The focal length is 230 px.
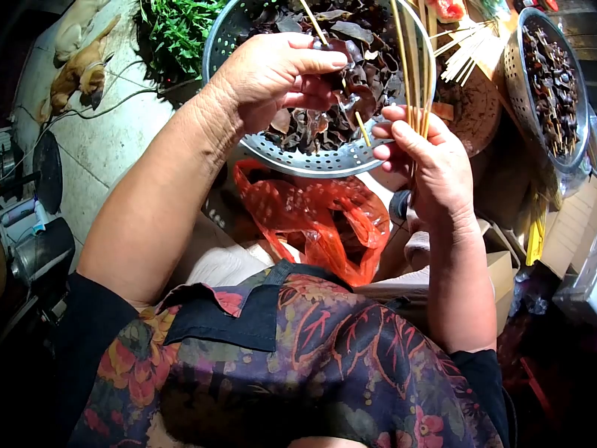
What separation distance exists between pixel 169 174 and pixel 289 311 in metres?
0.14

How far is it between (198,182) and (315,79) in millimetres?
142

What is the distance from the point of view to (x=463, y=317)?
0.19 m

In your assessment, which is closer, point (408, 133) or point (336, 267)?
point (408, 133)

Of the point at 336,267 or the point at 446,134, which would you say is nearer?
the point at 446,134

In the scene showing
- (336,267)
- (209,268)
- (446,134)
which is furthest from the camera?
(336,267)

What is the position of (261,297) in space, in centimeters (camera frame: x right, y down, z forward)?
(-3.3, 6.4, 19.4)

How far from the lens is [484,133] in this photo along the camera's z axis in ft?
1.37

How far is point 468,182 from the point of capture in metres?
0.16

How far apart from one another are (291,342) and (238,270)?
0.24 metres

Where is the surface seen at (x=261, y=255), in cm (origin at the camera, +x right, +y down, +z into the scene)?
(-8.1, 6.9, 49.3)

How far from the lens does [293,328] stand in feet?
0.53

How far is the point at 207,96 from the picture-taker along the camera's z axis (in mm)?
139

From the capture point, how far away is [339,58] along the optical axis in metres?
0.16

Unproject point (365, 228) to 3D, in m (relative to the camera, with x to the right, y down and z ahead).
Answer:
(0.140, 0.011, 0.469)

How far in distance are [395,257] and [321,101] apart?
0.64 meters

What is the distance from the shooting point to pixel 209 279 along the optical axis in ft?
1.01

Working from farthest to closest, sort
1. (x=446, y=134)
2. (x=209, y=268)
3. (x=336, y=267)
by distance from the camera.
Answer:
(x=336, y=267), (x=209, y=268), (x=446, y=134)

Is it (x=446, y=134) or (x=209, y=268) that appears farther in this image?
(x=209, y=268)

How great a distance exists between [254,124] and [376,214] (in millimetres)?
381

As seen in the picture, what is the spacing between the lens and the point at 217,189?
0.64 m

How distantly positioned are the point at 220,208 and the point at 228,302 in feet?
1.71

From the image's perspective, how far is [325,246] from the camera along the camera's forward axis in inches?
19.54
